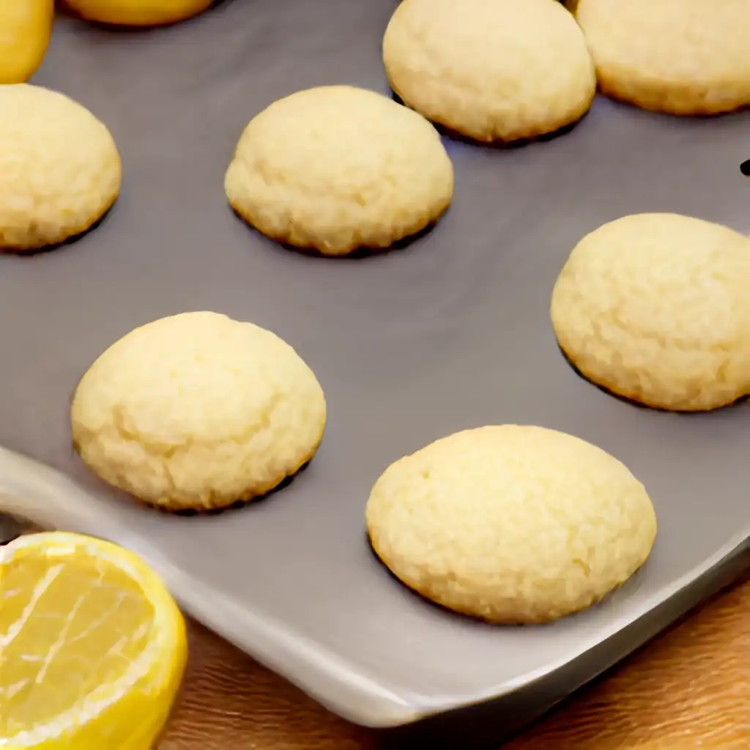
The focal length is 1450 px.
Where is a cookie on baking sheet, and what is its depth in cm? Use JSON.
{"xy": [510, 524], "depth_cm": 28.3}
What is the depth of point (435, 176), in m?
0.354
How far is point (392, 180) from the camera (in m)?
0.348
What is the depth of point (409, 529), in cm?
28.7
